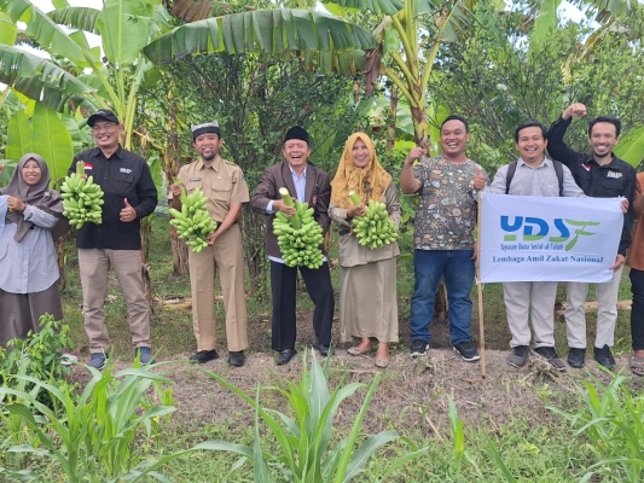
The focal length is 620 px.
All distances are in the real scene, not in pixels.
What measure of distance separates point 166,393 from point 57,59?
6.89 m

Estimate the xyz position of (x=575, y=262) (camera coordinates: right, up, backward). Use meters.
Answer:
(1.89, -0.16, -4.82)

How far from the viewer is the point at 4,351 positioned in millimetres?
4023

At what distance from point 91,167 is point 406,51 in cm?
311

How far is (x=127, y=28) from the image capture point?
5689mm

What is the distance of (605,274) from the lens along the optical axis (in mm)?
4822

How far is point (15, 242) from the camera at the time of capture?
4673mm

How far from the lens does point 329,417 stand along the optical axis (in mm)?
2963

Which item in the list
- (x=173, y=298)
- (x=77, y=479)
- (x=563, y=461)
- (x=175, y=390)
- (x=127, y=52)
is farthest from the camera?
(x=173, y=298)

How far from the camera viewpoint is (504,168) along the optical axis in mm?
4892

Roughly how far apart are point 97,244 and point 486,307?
4.72 metres

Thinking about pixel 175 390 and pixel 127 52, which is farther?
pixel 127 52

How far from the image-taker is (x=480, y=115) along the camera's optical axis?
20.4 ft

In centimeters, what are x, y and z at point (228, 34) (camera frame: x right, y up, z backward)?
(-78, 174, -517)

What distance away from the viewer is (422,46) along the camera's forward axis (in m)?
6.63

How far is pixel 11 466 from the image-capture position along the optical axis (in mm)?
3336

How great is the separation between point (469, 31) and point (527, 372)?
10.7ft

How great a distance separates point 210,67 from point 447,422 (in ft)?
12.1

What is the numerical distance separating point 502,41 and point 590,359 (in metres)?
2.87

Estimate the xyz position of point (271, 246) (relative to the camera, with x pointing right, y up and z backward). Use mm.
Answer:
(-403, -43, -4882)

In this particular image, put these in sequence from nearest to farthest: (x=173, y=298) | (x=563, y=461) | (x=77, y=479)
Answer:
(x=77, y=479)
(x=563, y=461)
(x=173, y=298)

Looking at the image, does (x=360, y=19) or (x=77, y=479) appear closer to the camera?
(x=77, y=479)

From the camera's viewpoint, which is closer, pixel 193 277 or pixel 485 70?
pixel 193 277
